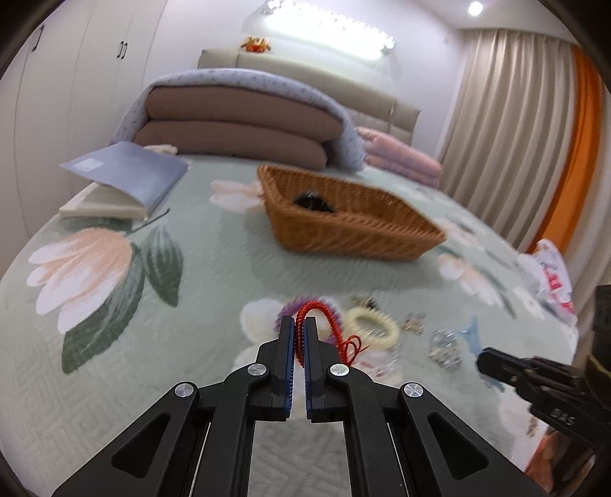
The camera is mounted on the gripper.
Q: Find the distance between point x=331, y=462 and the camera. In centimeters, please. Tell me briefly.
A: The estimated depth of point x=331, y=462 from the camera is 11.0 centimeters.
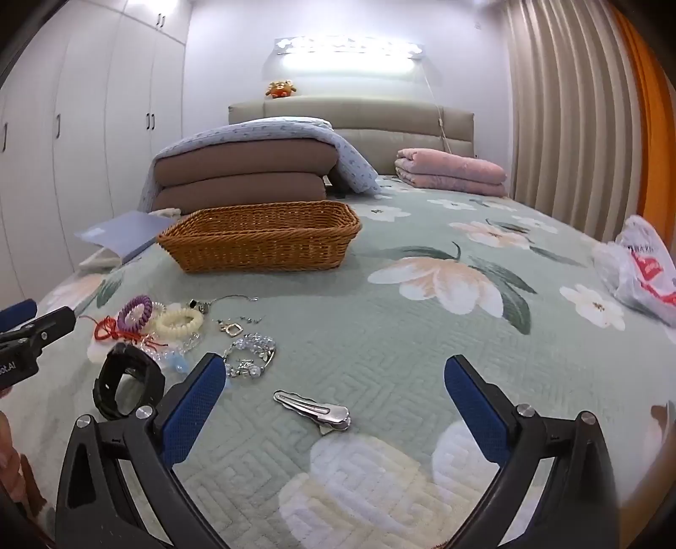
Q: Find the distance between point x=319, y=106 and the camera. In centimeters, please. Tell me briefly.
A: The estimated depth of point x=319, y=106 from the camera is 153.4 centimeters.
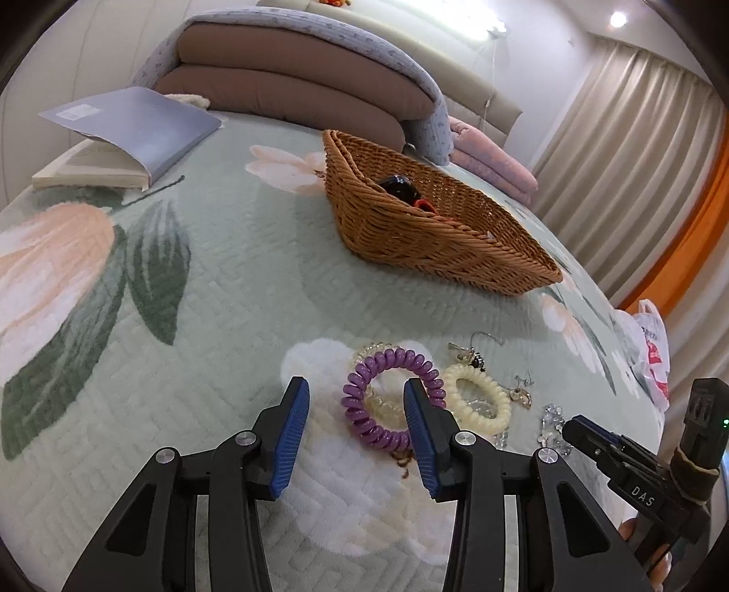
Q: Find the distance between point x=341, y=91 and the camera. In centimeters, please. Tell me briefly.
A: The estimated depth of point x=341, y=91 from the camera is 49.1 centimeters.
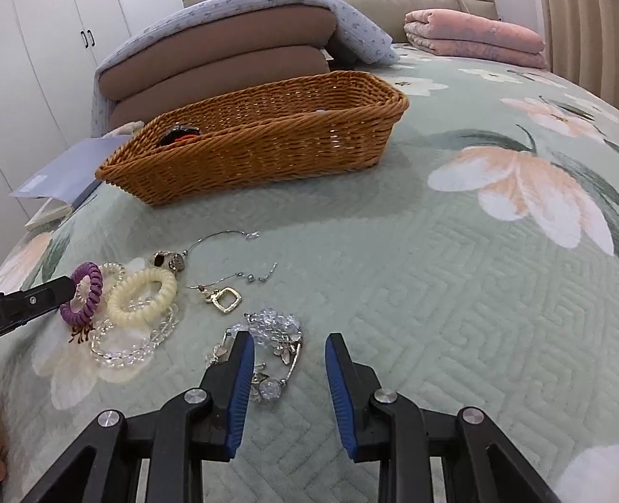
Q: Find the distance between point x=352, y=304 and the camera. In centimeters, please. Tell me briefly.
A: The estimated depth of point x=352, y=304 from the camera is 14.8 centimeters.
